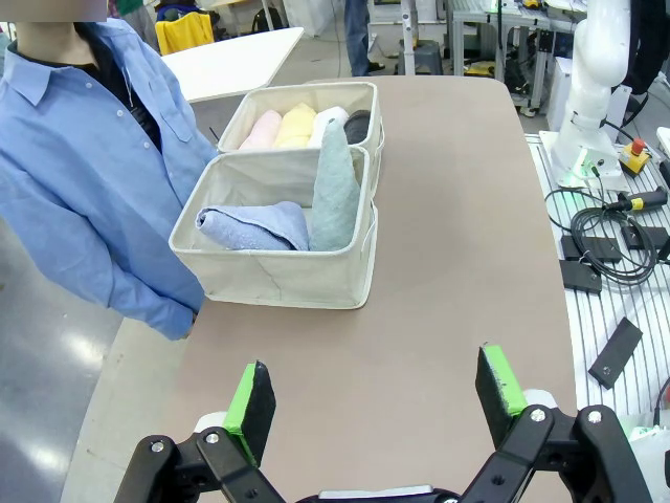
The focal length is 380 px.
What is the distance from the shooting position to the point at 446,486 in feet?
1.311

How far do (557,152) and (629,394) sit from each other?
0.644 metres

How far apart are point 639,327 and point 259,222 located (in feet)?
2.500

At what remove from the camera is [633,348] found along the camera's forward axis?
0.555 m

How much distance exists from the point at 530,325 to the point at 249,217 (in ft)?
1.433

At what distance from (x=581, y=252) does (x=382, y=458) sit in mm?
610

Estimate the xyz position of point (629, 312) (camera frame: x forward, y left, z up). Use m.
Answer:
(0.617, -0.620, -0.118)

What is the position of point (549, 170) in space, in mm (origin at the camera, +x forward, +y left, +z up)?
(887, -578, 231)

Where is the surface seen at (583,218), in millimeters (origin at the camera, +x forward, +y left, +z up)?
(767, -597, 91)

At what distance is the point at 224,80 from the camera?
1.223 m

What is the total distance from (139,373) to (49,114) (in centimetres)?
135.0

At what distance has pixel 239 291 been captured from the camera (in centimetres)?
58.4

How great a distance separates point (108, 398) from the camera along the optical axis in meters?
1.430

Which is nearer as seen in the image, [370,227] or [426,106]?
[370,227]

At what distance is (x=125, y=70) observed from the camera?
544 millimetres

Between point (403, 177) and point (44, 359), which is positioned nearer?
point (403, 177)

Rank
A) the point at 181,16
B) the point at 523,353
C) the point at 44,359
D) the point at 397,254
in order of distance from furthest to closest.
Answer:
1. the point at 181,16
2. the point at 44,359
3. the point at 397,254
4. the point at 523,353

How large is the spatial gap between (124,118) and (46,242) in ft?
0.822

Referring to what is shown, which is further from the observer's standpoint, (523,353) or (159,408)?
(159,408)

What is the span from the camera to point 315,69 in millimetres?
3079

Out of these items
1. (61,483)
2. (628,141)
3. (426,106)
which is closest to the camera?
(426,106)

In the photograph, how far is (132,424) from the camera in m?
1.347

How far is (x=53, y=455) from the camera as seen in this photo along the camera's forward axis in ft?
4.202
